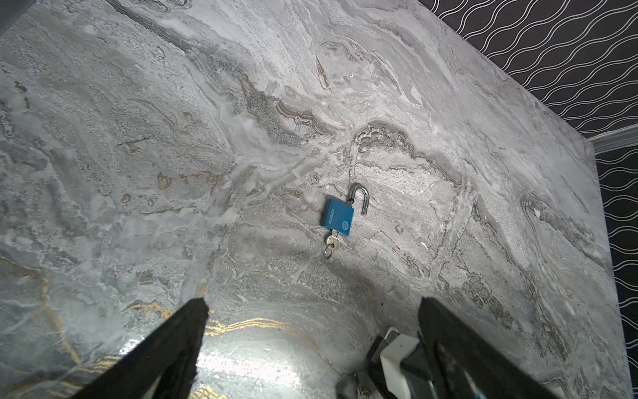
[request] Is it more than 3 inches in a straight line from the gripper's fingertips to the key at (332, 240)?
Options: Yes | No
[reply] Yes
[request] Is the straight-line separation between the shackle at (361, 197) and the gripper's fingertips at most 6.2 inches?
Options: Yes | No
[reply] No
